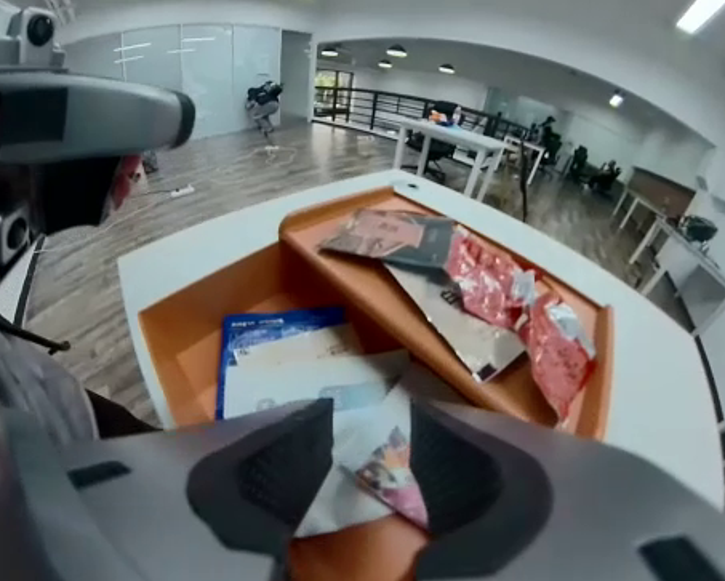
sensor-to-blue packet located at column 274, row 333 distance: 17.4 centimeters
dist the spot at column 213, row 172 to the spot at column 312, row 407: 326.6 centimeters
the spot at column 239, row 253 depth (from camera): 26.6 centimeters
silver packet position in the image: column 458, row 324
